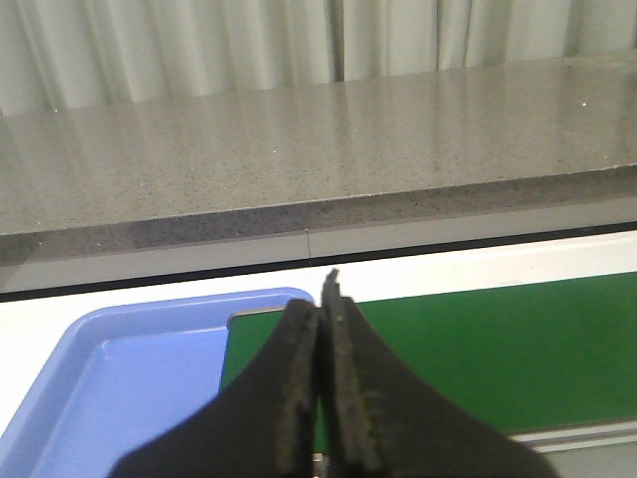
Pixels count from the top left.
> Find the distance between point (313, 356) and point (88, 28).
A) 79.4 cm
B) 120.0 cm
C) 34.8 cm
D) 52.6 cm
B
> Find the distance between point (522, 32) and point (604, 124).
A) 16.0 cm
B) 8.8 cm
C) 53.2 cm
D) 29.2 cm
C
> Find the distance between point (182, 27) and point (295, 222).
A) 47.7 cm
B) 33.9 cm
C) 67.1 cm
C
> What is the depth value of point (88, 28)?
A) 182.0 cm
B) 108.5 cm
B
